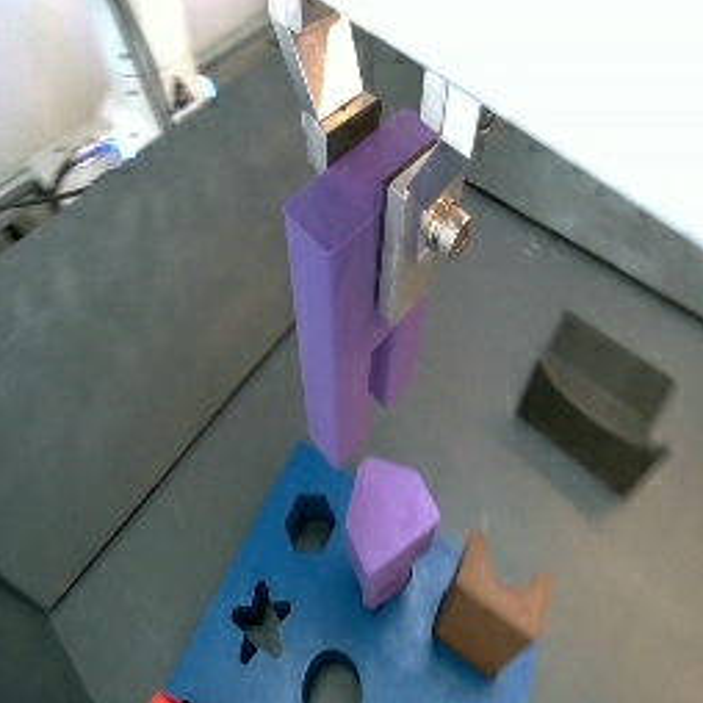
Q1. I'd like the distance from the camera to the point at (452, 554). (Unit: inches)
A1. 13.9 in

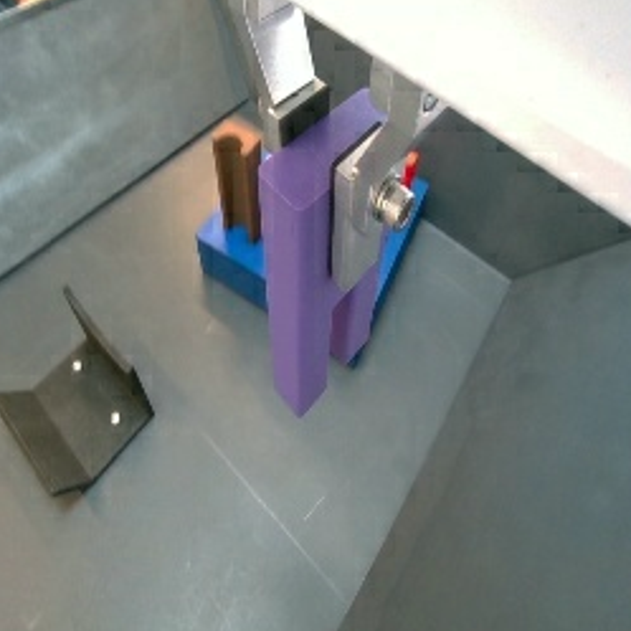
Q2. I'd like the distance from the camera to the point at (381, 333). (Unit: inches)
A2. 19.5 in

